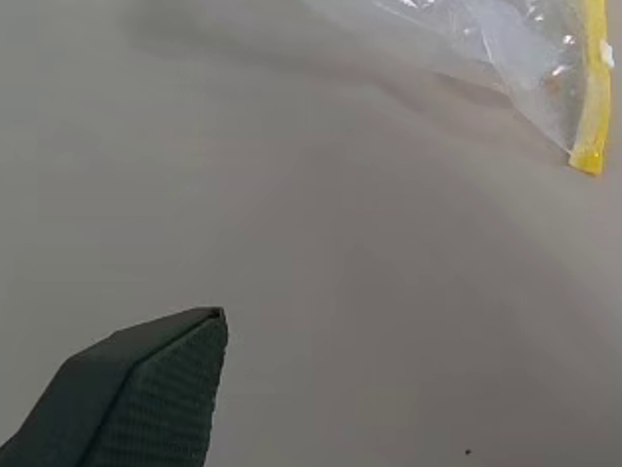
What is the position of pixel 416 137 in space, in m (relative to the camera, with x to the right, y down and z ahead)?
(0.031, -0.028, 0.232)

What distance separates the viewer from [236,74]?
0.761 ft

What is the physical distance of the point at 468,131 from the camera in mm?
236

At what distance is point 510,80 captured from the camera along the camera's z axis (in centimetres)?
25.0

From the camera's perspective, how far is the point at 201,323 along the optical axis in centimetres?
9.6

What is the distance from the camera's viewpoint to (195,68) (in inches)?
9.09

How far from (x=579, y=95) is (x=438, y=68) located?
0.049 metres

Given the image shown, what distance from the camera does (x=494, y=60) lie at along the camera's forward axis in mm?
254

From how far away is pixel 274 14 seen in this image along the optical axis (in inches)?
9.66

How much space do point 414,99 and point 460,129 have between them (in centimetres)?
1.7

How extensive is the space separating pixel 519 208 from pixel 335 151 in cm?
5.6

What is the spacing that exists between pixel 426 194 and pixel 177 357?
5.71 inches

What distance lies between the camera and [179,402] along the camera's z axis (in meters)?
0.086

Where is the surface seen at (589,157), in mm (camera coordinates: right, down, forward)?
(87, -24, 239)

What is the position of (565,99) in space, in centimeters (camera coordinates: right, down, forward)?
(8.3, -4.3, 25.0)

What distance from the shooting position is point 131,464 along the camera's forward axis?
7.2 centimetres

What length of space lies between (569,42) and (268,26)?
10.3 centimetres
